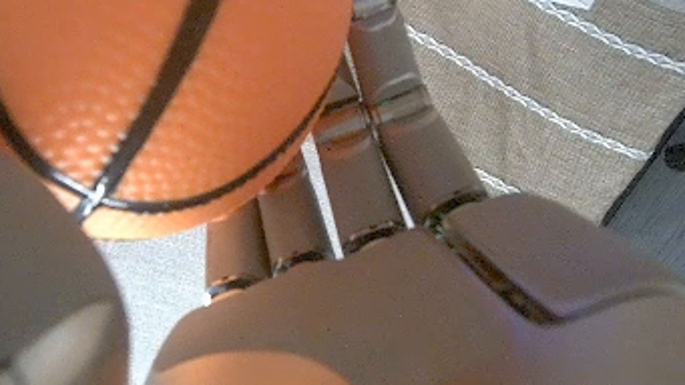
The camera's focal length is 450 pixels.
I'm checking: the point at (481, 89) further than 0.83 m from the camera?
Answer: No.
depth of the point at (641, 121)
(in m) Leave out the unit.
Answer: 0.589
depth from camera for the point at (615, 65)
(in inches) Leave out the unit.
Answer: 21.5
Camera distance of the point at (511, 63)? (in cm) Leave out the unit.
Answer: 52.3
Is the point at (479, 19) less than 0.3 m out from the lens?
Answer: No.
